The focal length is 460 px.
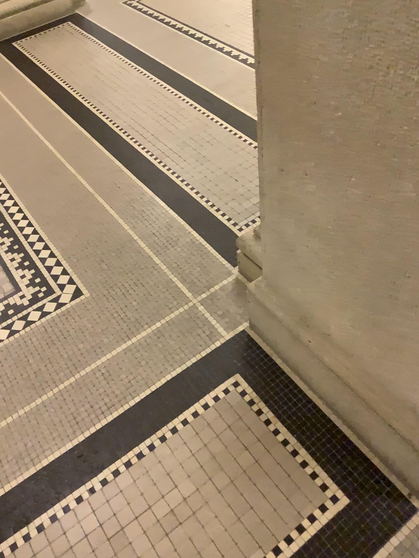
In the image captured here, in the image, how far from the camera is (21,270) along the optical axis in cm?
191

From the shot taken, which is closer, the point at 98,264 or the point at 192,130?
the point at 98,264

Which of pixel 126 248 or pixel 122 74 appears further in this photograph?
pixel 122 74

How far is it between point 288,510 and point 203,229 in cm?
112

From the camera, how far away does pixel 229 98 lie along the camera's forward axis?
2.63 m

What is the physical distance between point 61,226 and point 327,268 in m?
1.38

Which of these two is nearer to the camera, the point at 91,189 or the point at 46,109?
the point at 91,189

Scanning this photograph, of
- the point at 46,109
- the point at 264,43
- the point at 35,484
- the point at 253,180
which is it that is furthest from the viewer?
the point at 46,109

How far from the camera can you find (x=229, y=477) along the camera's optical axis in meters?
1.29

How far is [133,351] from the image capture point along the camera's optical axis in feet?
5.24

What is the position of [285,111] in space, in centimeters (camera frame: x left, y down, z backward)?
(-15, -31, -89)

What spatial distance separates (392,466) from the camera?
1.21 m

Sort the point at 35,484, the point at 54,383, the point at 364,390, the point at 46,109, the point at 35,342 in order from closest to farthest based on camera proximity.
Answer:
1. the point at 364,390
2. the point at 35,484
3. the point at 54,383
4. the point at 35,342
5. the point at 46,109

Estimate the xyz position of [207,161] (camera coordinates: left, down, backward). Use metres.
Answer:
(0.01, -0.55, -2.26)

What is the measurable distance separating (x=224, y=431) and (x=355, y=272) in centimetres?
67

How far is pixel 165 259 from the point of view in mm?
1866

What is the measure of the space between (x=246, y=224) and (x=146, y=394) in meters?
0.82

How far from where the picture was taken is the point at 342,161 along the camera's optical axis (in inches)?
32.8

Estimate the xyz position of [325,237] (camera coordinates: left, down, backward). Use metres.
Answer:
(-0.25, -0.08, -1.00)

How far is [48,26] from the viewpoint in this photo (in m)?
3.61

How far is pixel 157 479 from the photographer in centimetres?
130

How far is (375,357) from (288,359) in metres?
0.40

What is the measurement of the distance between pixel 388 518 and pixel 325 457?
0.68 ft
